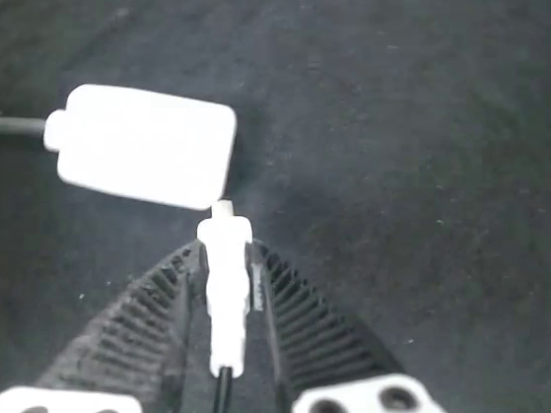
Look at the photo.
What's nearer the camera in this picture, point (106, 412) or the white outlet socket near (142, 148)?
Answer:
point (106, 412)
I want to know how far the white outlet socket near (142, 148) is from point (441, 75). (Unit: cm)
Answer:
10.2 centimetres
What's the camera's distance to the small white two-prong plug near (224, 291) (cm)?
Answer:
11.8 centimetres
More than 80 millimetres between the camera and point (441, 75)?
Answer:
yes
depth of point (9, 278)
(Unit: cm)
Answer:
15.5 centimetres
